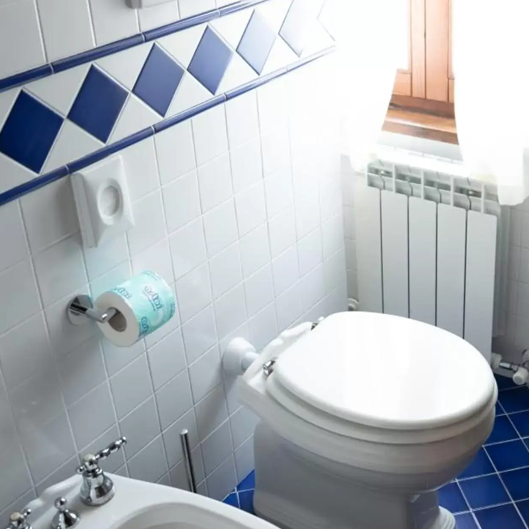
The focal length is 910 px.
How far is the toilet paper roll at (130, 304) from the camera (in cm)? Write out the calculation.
Edges: (100, 329), (171, 287)
True span ≈ 15.6 cm
Span in pixels = √((171 - 100)² + (329 - 287)²) = 82 px
Depth = focal length × true span / span in pixels = 910 × 15.6 / 82 = 173.1 cm
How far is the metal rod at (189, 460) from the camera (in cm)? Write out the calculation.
Edges: (183, 429), (194, 492)
True span ≈ 15.1 cm
Span in pixels = √((194 - 183)² + (492 - 429)²) = 64 px
Depth = focal length × true span / span in pixels = 910 × 15.1 / 64 = 214.7 cm
